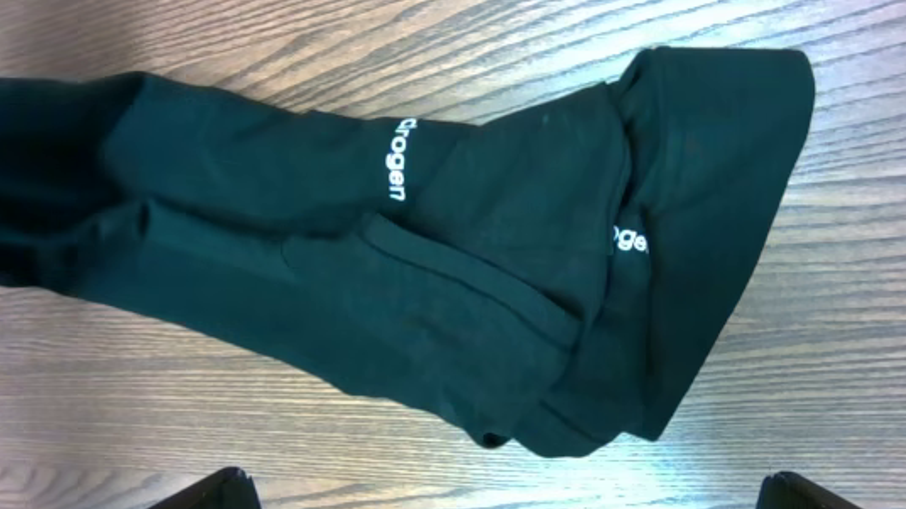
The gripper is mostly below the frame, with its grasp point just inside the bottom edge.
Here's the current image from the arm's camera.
Input: Is the separation between the garment at (489, 269) and the tool tip below 0.3m?
Output: yes
